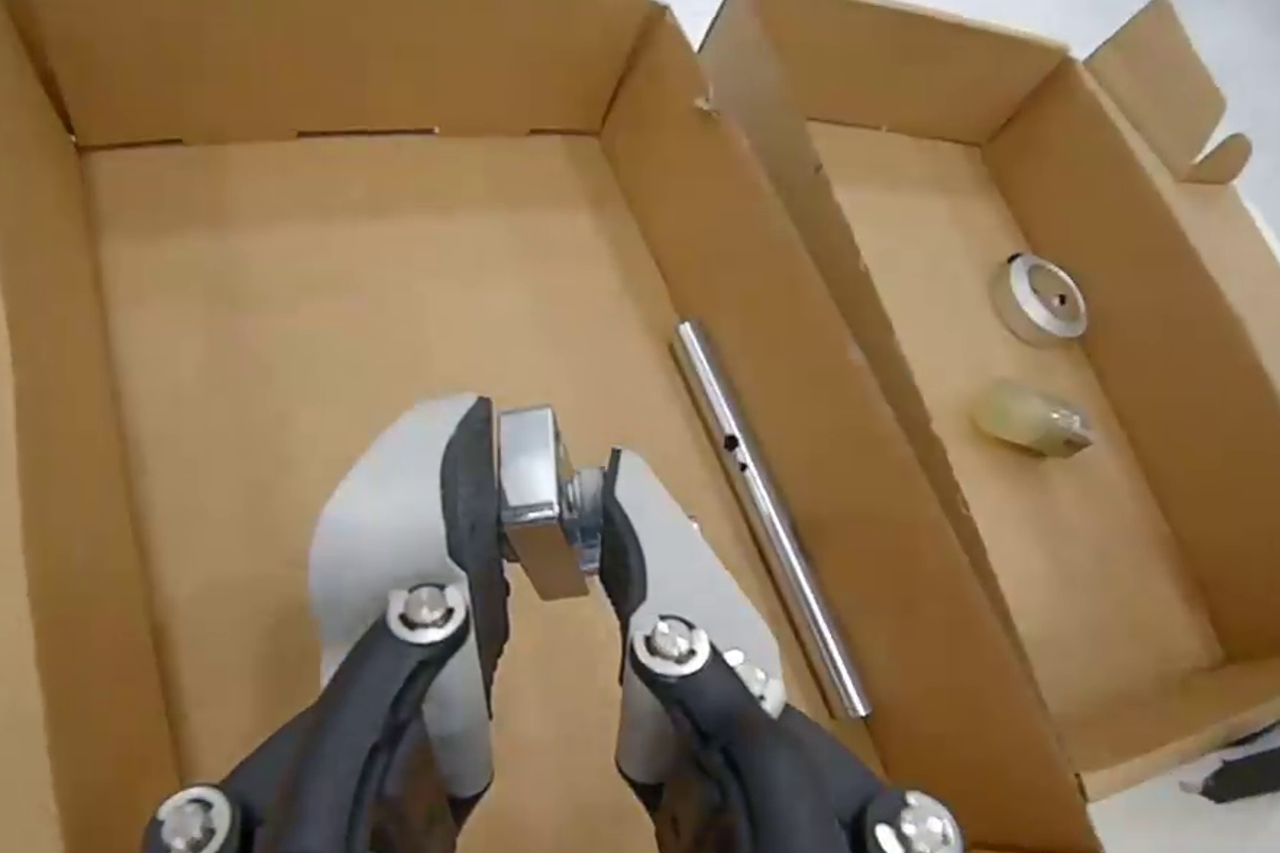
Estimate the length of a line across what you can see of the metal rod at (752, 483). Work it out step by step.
Actual size: about 15.0 cm
Edges: (681, 324), (857, 718)
Apparent size = sqrt((857 - 681)^2 + (718 - 324)^2) = 432 px
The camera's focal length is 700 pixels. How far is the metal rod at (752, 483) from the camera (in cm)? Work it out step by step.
Depth = focal length * actual size / apparent size = 700 * 15.0 / 432 = 24.3 cm
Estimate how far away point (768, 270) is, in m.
0.24
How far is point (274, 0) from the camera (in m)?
0.21
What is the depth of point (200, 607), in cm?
18.6
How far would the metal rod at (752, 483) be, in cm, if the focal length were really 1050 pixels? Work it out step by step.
Depth = focal length * actual size / apparent size = 1050 * 15.0 / 432 = 36.5 cm
